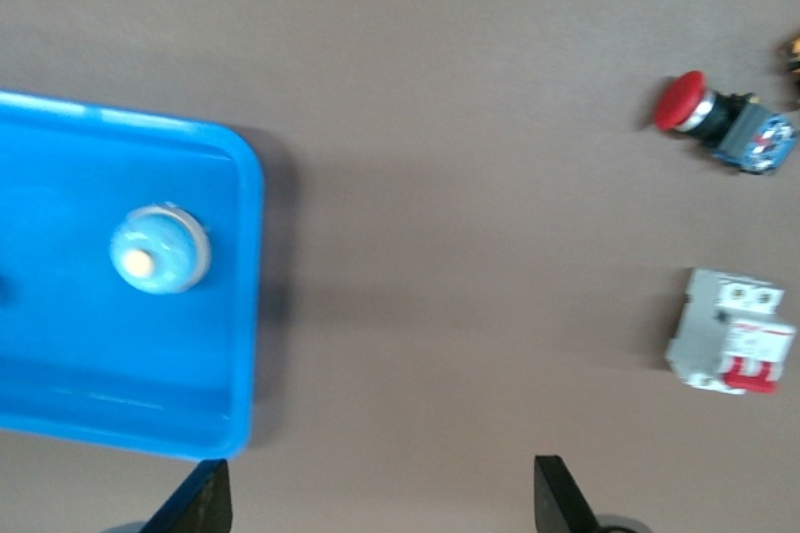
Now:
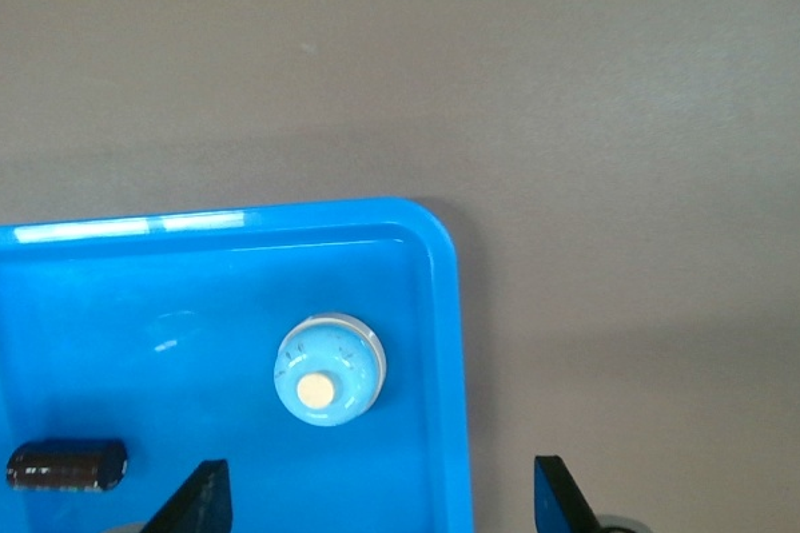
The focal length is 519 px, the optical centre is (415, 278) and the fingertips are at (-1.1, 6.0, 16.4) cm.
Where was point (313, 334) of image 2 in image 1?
[145, 220]
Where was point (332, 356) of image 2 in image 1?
[156, 240]
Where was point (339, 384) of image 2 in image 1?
[159, 263]
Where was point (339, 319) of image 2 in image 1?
[173, 213]
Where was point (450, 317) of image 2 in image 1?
[252, 229]
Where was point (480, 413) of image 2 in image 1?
[278, 310]
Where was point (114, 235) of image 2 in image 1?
out of view
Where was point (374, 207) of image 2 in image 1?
[201, 130]
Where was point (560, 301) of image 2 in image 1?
[353, 235]
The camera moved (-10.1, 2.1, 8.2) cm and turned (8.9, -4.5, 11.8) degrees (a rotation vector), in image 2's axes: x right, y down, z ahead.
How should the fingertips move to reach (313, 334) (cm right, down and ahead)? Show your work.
Match in image 1: (145, 220)
Lens distortion: small
With the camera's turn undone = (145, 220) rotated by (-8.9, 4.5, -11.8) degrees = (196, 351)
Disparity in x = 196 − 313 = -117 px
Pixels from centre = 196 − 415 = -219 px
Depth = (focal length × move right − pixels from centre × move ahead) ÷ disparity = (519 × (-10.1) − (-219) × 8.2) ÷ (-117) = (-5241.9 − (-1795.8)) ÷ (-117) = -3446.1 ÷ (-117) = 29.5 cm
Right of the camera = (x − centre x) × depth ÷ focal length = (313 − 415) × 29.5 ÷ 519 = -5.8 cm
Down from the camera = (y − centre y) × depth ÷ focal length = (334 − 278) × 29.5 ÷ 519 = 3.2 cm
From the fingertips = (right, down, depth) − fingertips = (-5.8, 3.2, 29.5) − (-1.1, 6.0, 16.4) = (-4.7, -2.8, 13.1) cm
If I closed now, would that point be between the fingertips? no
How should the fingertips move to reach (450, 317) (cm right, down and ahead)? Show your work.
Match in image 1: (252, 229)
Lens distortion: small
With the camera's turn undone = (252, 229) rotated by (-8.9, 4.5, -11.8) degrees = (297, 339)
Disparity in x = 297 − 450 = -153 px
Pixels from centre = 297 − 415 = -118 px
Depth = (focal length × move right − pixels from centre × move ahead) ÷ disparity = (519 × (-10.1) − (-118) × 8.2) ÷ (-153) = (-5241.9 − (-967.6)) ÷ (-153) = -4274.3 ÷ (-153) = 27.9 cm
Right of the camera = (x − centre x) × depth ÷ focal length = (450 − 415) × 27.9 ÷ 519 = 1.9 cm
Down from the camera = (y − centre y) × depth ÷ focal length = (317 − 278) × 27.9 ÷ 519 = 2.1 cm
From the fingertips = (right, down, depth) − fingertips = (1.9, 2.1, 27.9) − (-1.1, 6.0, 16.4) = (3.0, -3.9, 11.5) cm
If I closed now, would that point be between the fingertips? no
